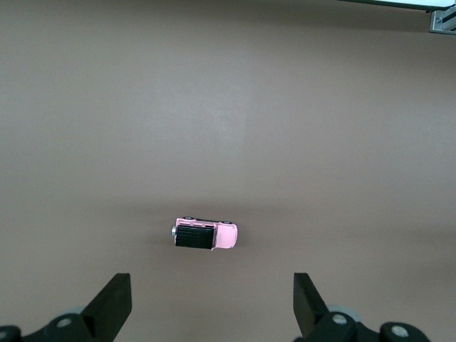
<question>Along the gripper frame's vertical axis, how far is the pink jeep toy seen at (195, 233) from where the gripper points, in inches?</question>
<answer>Down by 3.3 inches.</answer>
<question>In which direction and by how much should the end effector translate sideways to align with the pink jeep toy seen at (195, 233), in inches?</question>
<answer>Left by 2.2 inches.</answer>
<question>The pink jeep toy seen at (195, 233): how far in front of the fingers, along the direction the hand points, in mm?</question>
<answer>Roughly 361 millimeters.</answer>
